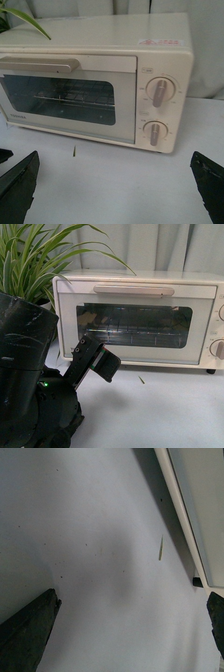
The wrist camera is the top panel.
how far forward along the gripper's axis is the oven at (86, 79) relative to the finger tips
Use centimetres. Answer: 19.6
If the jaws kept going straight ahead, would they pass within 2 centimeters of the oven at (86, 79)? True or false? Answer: false
